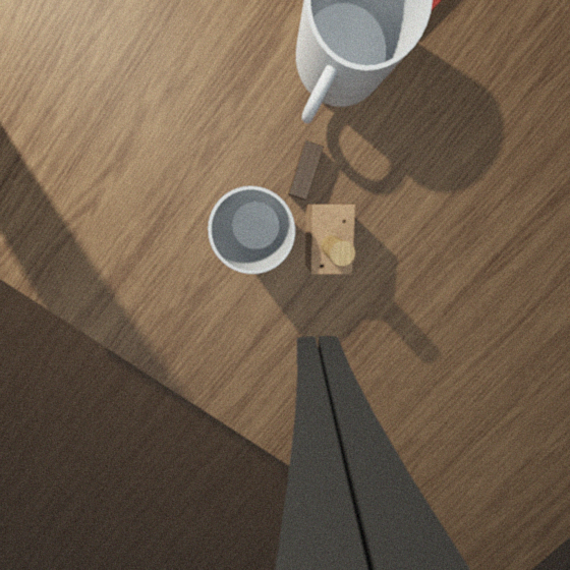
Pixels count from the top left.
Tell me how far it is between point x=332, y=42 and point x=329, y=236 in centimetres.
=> About 19 cm
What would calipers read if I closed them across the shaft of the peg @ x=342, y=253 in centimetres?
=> About 2 cm
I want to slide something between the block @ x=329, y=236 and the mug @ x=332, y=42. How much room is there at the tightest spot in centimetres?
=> About 7 cm
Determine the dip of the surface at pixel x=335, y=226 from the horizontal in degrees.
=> About 0 deg
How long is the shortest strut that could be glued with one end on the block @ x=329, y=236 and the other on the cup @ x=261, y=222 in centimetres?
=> About 2 cm
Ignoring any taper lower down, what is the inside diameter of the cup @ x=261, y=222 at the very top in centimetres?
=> About 7 cm
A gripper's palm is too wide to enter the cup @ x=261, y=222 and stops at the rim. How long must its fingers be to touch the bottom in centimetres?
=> About 8 cm
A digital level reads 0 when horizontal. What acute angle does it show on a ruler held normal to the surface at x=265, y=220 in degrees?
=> About 90 deg
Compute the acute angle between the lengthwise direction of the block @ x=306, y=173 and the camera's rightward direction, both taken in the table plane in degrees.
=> About 72 deg
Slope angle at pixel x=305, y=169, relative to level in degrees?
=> About 0 deg
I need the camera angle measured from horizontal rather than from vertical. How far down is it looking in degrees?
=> About 76 deg
